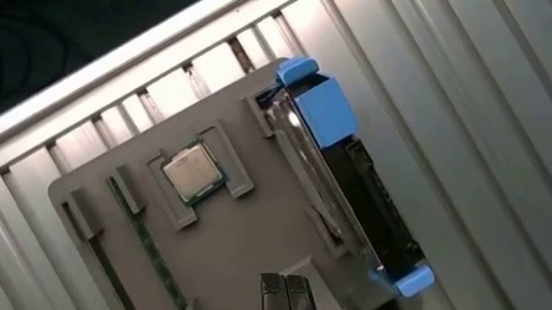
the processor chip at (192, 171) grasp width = 3.5 centimetres
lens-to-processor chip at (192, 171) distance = 35.3 centimetres
